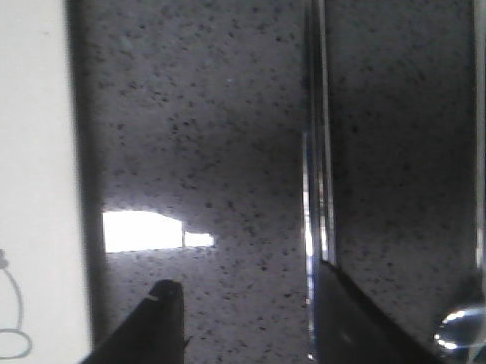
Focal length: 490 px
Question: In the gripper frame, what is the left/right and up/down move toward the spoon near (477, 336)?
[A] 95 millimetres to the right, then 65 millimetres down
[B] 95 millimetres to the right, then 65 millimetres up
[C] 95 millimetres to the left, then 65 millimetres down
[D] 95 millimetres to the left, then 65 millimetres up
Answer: A

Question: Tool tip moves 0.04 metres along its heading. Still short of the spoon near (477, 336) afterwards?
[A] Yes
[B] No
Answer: A

